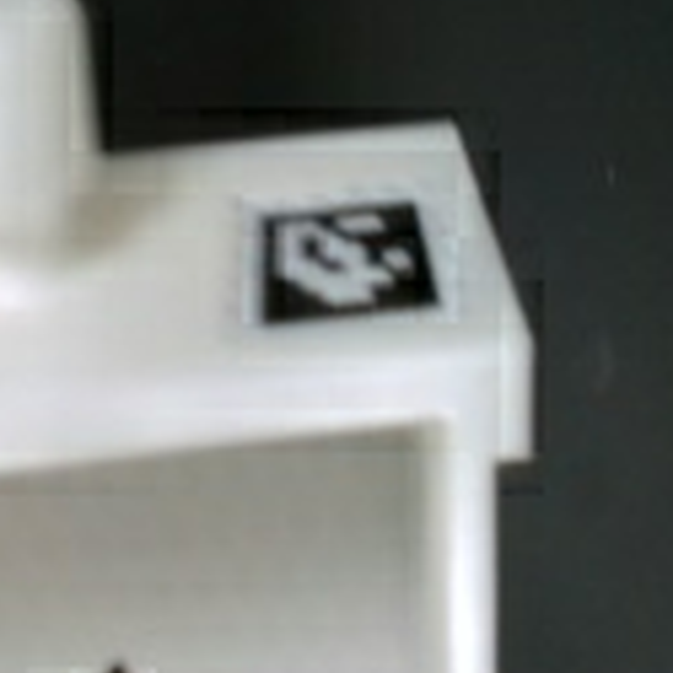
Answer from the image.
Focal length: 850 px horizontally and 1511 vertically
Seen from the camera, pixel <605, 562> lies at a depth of 210 mm.
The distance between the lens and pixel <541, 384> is 196 mm.
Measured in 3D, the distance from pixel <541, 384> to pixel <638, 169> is 34 mm.
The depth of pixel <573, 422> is 199 mm.
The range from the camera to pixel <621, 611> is 213 mm.
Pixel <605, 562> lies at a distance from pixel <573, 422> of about 25 mm.
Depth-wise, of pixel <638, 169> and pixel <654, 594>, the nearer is pixel <638, 169>.
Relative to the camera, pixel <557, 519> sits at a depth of 206 mm.
